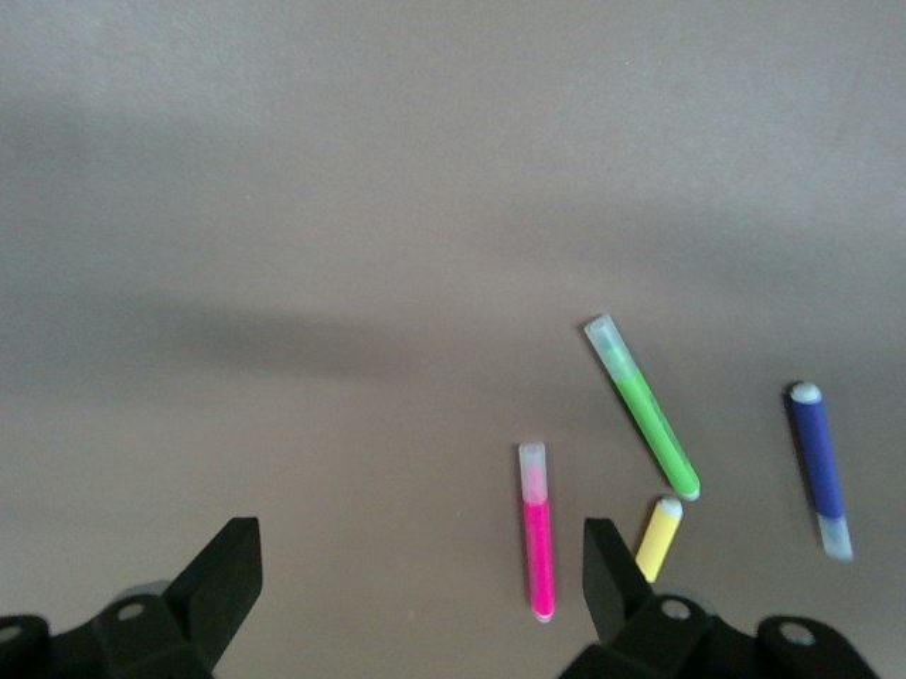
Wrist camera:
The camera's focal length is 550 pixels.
Would a coin placed midway between the blue marker at <810, 413> and the pink marker at <535, 509> be on the right of the pink marker at <535, 509> in the photo?
yes

When the blue marker at <810, 413> is spotted before the pink marker at <535, 509> during a straight side-to-side glance across the photo, toward which side, left or right, is the glance moving?
left

Suppose a sheet of paper hides the photo's right half. Would most of the green marker at <602, 333> be hidden?
yes

Scanning the image from left to right, would you reach the green marker at <602, 333> after or before the gripper?
after

